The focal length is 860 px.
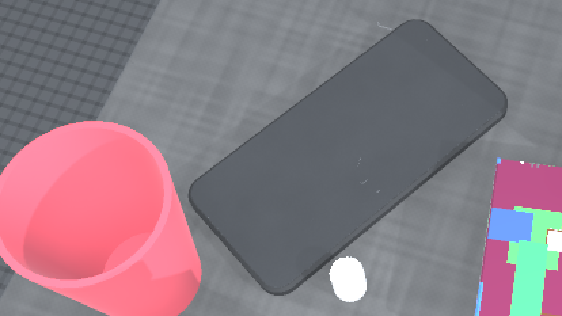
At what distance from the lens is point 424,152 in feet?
1.36

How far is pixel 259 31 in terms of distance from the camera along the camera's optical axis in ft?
1.55

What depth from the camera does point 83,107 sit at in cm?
127.8

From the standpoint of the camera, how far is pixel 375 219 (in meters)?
0.41

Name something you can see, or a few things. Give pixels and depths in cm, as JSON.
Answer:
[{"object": "cap", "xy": [348, 280], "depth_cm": 38.1}]

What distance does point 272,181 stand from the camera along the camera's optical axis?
42.1 cm

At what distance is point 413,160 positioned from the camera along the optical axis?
1.359ft

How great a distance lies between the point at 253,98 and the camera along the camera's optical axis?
45.4 cm

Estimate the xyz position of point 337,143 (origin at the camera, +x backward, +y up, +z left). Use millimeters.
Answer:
(-425, 7, -28)

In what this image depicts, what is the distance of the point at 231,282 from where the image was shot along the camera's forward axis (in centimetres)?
40.9
